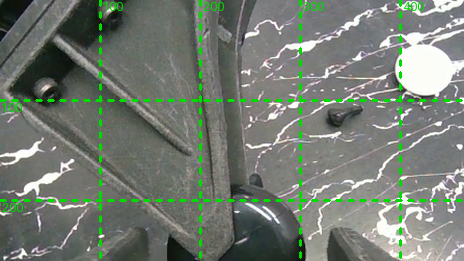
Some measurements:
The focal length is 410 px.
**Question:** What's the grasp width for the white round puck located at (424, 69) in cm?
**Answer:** 5.2 cm

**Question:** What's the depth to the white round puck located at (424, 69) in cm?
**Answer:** 36.5 cm

